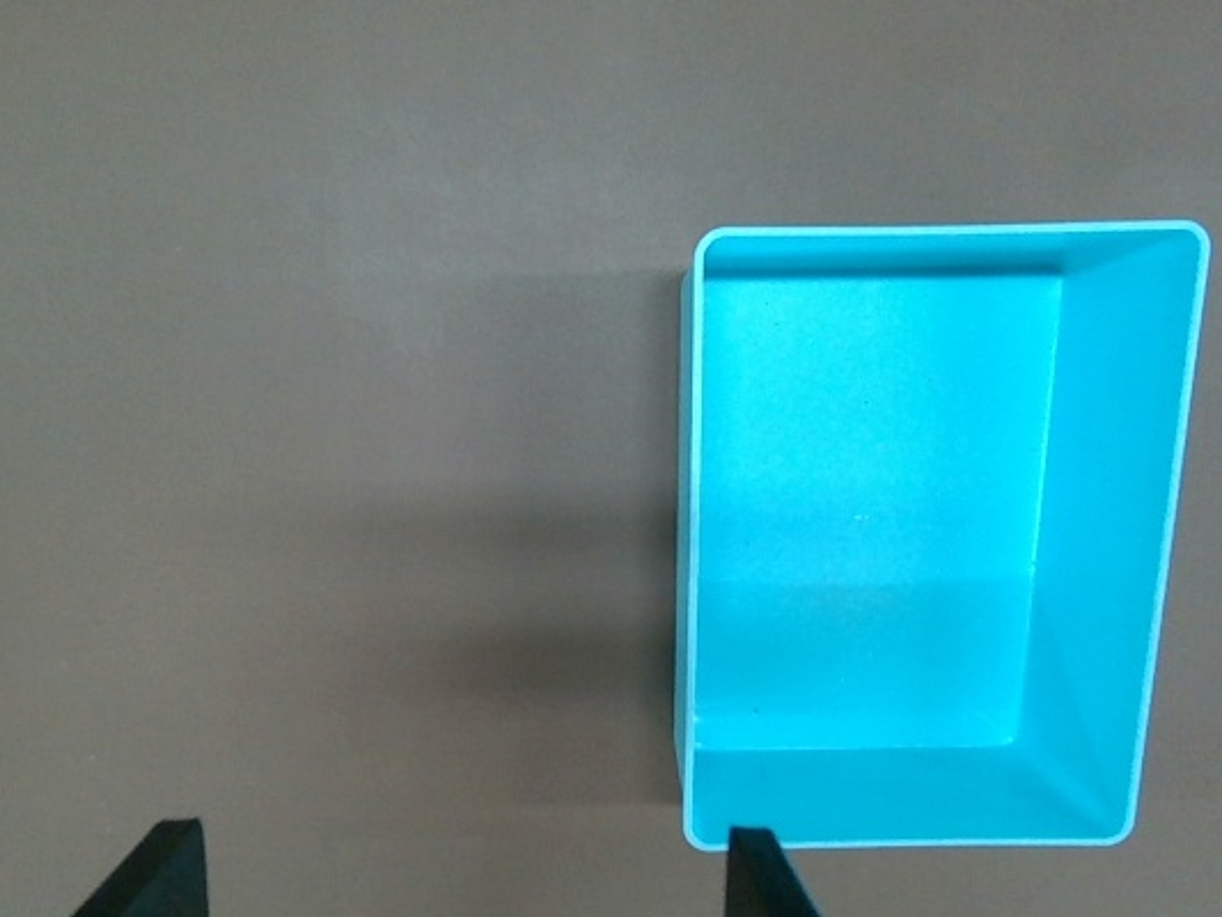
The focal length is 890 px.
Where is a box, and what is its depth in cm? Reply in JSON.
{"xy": [931, 418], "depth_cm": 52.2}
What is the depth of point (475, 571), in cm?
54.4
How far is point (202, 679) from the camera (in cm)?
56.0
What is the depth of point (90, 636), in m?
0.556
